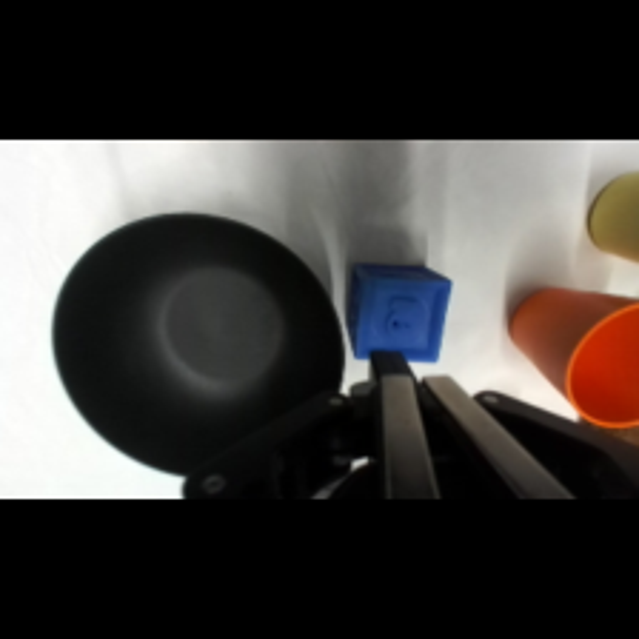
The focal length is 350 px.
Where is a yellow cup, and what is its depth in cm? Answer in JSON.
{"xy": [614, 212], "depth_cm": 23.3}
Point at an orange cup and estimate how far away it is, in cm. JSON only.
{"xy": [586, 363], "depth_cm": 25.6}
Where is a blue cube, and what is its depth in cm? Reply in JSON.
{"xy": [400, 309], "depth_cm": 21.6}
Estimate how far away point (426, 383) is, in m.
0.116
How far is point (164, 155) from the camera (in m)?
0.231
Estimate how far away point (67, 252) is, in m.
0.250
